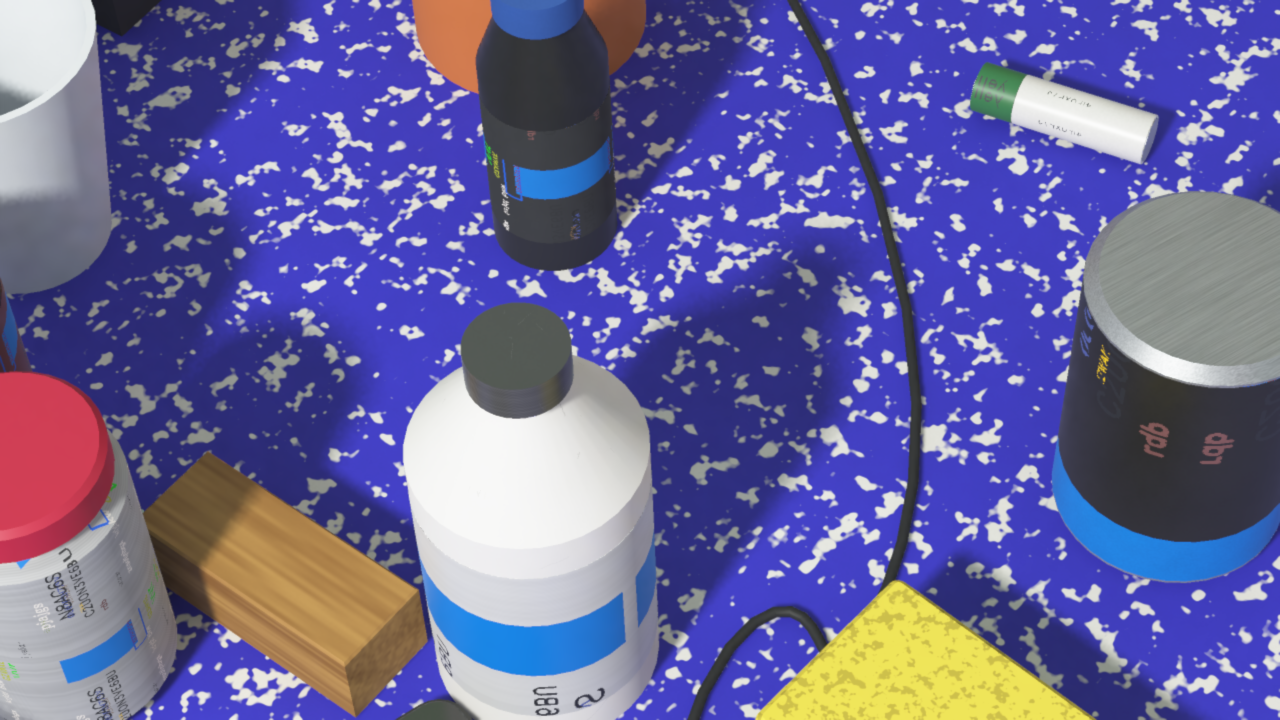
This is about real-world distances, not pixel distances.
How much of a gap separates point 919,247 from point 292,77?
0.243m

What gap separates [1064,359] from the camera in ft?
2.961

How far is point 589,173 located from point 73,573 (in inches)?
9.35

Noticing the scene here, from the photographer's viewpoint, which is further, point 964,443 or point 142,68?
point 142,68

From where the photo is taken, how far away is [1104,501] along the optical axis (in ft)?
2.708

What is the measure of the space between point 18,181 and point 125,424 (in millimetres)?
88

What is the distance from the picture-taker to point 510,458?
28.68 inches

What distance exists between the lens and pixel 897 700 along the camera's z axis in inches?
30.57

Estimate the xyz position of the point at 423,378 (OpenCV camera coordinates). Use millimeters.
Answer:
(-73, 6, 906)

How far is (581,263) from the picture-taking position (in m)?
0.933

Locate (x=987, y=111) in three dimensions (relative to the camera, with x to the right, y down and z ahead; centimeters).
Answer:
(12.5, -8.9, 96.3)

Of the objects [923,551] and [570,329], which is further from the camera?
[570,329]

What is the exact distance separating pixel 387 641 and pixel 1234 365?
0.872ft

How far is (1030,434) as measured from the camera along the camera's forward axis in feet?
2.900

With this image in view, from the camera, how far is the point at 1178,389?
2.515ft

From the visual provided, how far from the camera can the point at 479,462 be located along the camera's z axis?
2.399 feet

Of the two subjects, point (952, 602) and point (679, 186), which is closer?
point (952, 602)
